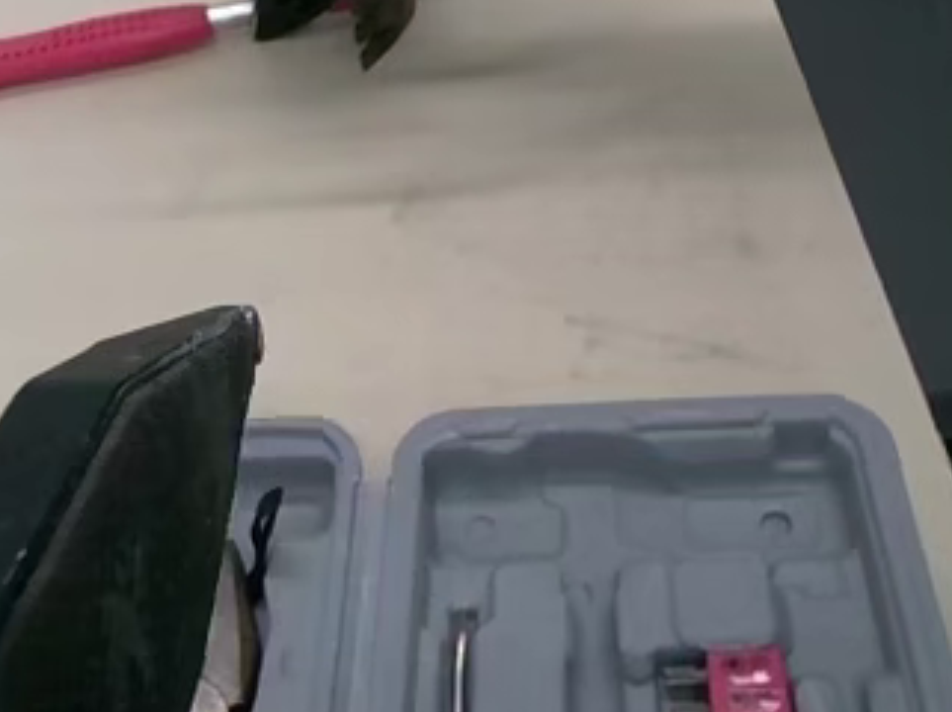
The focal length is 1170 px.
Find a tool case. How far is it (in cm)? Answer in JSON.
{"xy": [630, 538], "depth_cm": 27.8}
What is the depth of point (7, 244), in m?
0.367
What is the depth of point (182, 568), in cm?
8.0
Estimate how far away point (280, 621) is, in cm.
25.2
